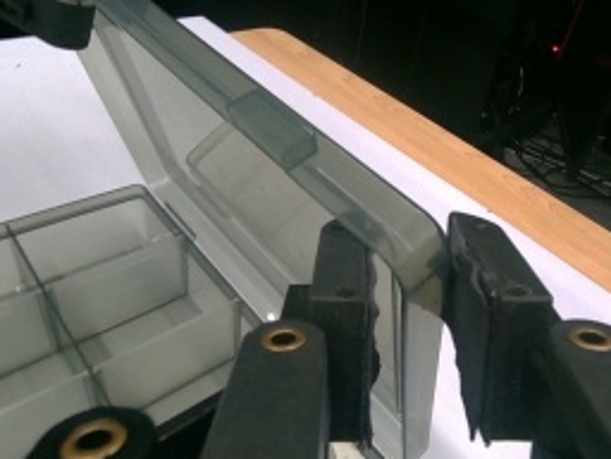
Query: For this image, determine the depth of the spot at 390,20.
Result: About 1.50 m from the camera.
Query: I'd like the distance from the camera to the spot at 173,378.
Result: Roughly 0.23 m from the viewpoint.
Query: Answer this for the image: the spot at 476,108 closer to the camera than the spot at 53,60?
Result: No.
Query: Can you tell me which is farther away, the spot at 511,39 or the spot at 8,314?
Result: I think the spot at 511,39.
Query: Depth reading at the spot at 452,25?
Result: Looks like 1.44 m.
